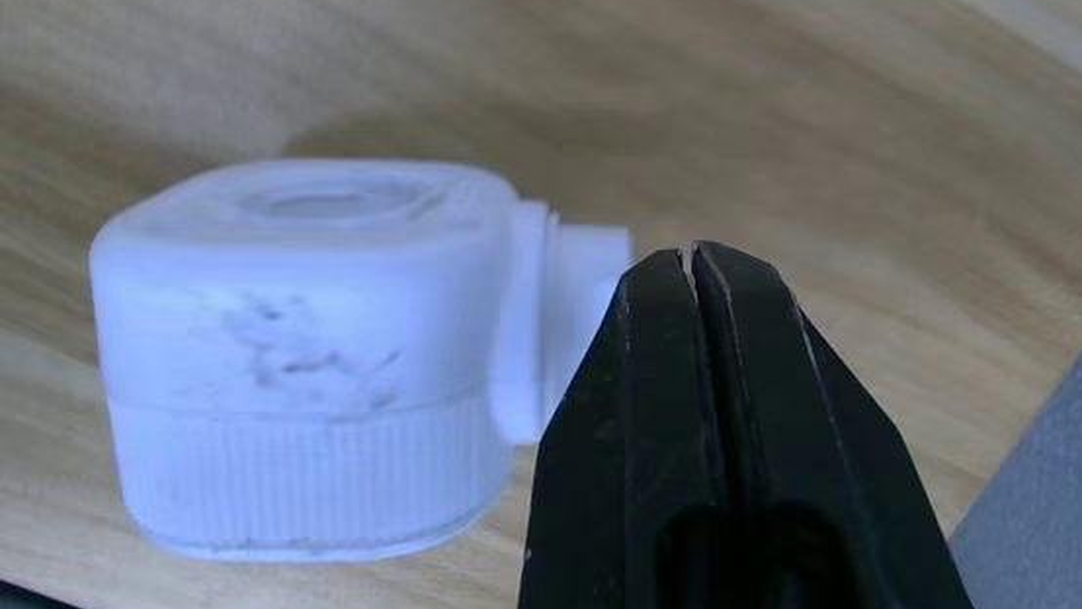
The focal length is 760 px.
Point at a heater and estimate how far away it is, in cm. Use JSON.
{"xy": [305, 348], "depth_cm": 8.3}
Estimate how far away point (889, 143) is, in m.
0.140
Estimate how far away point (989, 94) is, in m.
0.140
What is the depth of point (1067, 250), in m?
0.150
